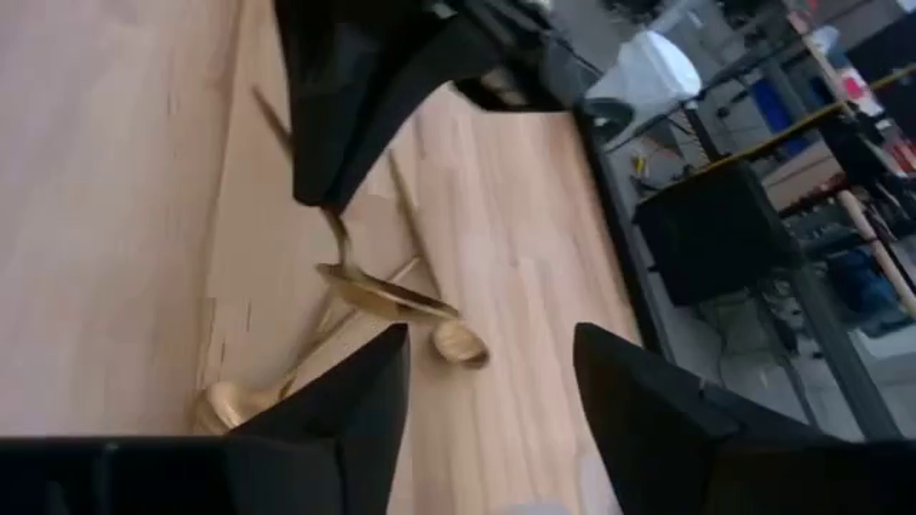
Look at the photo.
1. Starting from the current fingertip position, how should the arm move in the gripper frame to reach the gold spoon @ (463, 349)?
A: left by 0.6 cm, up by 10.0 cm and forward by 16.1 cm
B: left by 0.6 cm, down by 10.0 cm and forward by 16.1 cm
B: left by 0.6 cm, down by 10.0 cm and forward by 16.1 cm
